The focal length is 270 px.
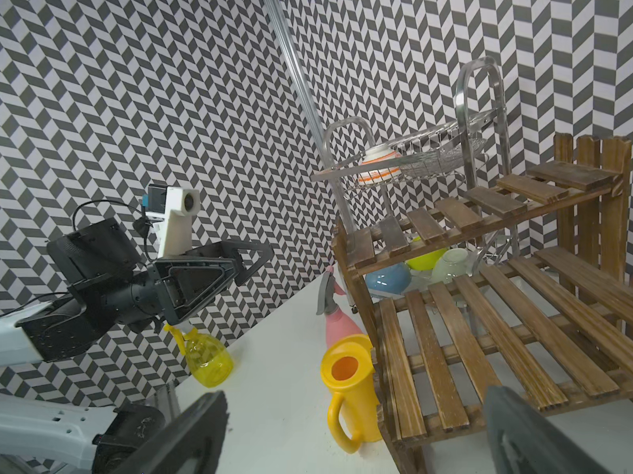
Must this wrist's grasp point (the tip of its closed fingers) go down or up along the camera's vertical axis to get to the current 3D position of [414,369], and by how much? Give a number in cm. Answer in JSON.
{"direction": "down", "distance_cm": 8.6}

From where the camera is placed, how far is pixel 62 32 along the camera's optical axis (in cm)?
58.1

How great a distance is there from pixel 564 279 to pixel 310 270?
0.745 metres

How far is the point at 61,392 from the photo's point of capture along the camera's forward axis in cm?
62.3

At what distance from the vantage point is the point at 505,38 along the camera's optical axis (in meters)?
0.432

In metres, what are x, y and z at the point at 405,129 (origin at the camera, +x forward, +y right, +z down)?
(0.653, 0.222, -0.246)

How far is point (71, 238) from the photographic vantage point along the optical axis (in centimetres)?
31.4

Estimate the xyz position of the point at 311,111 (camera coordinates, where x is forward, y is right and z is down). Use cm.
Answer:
(87.5, -1.1, -37.5)

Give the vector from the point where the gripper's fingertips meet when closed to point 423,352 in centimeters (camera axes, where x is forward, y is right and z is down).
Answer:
(20.4, 11.8, 7.2)

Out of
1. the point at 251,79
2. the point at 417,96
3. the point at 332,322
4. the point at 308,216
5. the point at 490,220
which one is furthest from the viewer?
the point at 308,216

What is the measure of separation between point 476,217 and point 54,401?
903mm

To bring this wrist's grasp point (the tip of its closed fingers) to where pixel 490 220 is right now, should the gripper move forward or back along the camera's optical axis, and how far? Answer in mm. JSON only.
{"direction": "forward", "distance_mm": 174}

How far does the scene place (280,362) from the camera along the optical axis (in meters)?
0.595

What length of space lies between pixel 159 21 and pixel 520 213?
0.832m

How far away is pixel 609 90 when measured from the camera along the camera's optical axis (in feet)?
1.201

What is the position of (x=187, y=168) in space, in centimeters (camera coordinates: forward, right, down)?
(72.7, -33.5, -16.7)

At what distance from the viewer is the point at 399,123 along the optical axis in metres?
0.658

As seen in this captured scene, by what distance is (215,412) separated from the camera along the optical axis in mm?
97

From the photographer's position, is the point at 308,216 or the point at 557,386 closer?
the point at 557,386

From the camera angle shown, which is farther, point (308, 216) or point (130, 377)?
point (308, 216)

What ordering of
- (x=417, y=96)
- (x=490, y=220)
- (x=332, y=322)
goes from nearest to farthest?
(x=490, y=220) → (x=332, y=322) → (x=417, y=96)

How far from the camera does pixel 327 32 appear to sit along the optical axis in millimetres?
705

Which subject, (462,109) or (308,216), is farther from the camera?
(308,216)

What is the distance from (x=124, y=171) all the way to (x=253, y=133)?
1.119ft

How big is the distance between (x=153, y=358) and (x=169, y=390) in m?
0.095

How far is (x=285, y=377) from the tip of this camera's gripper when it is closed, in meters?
0.513

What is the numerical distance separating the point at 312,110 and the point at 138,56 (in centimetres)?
45.5
